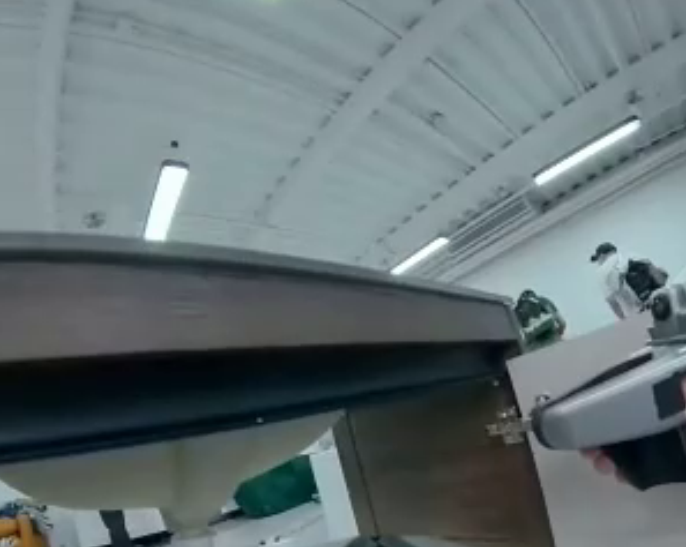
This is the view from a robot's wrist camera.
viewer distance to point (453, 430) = 19 inches
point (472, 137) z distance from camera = 129 inches
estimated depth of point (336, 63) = 93 inches
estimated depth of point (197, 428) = 7 inches
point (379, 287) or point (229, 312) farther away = Point (379, 287)
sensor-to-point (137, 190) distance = 112 inches
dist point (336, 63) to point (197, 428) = 106 inches
